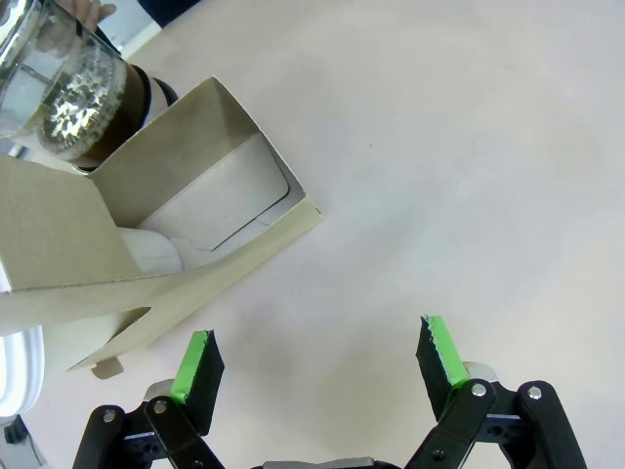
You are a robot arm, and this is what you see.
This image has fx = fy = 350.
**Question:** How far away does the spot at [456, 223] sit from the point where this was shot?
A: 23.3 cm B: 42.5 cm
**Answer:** A

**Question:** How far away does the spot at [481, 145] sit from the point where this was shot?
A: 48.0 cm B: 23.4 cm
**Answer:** B

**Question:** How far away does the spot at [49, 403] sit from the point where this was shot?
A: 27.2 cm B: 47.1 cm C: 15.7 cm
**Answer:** A

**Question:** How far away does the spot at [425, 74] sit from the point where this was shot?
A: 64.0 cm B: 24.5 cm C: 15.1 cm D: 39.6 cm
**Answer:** B

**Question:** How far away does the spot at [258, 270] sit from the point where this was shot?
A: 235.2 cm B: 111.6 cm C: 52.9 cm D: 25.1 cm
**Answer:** D

